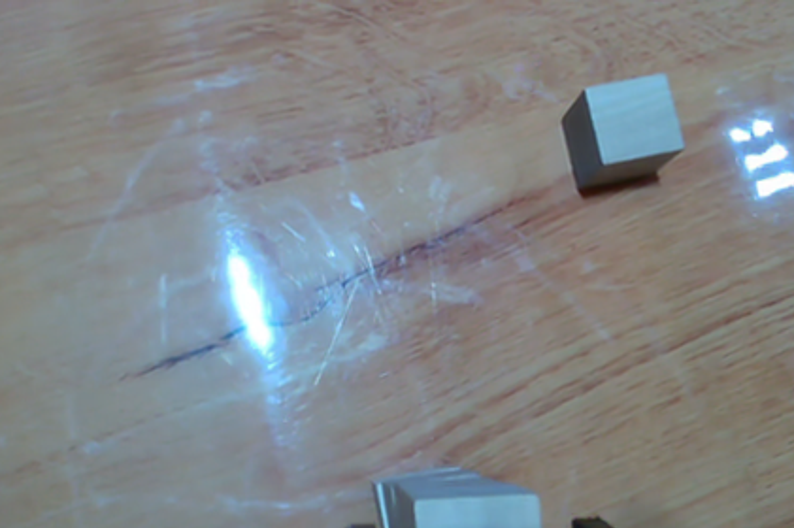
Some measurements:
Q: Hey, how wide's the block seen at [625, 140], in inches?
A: Roughly 1.6 in.
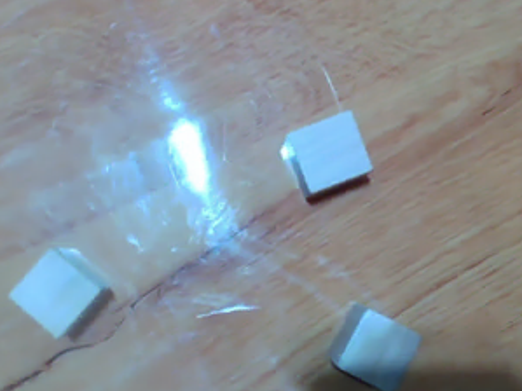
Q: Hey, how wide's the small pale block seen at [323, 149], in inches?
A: Roughly 1.3 in.
